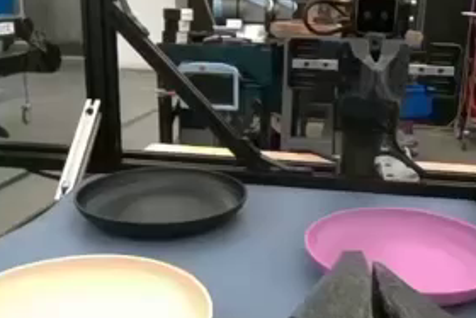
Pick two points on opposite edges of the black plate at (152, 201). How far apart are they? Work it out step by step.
True size ≈ 18.7 cm
Edges: (75, 203), (242, 203)
Size in pixels = 242 - 75 = 167 px
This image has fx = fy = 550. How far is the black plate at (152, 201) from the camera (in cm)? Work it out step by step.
Depth = focal length * true size / size in pixels = 550 * 18.7 / 167 = 61.6 cm
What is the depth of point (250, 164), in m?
0.763
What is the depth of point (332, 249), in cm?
54.6
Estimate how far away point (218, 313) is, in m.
0.440
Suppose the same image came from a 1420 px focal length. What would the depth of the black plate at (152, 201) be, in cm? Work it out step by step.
Depth = focal length * true size / size in pixels = 1420 * 18.7 / 167 = 159.0 cm
